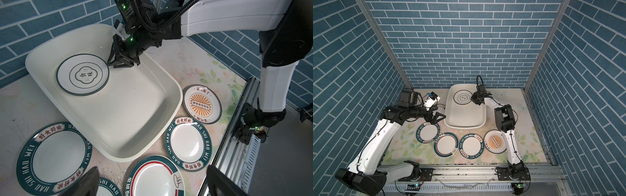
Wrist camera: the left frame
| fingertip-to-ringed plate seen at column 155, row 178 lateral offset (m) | 0.014 to the right |
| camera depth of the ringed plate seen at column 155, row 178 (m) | 0.351 |
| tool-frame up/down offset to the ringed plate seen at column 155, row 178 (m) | 0.259 down |
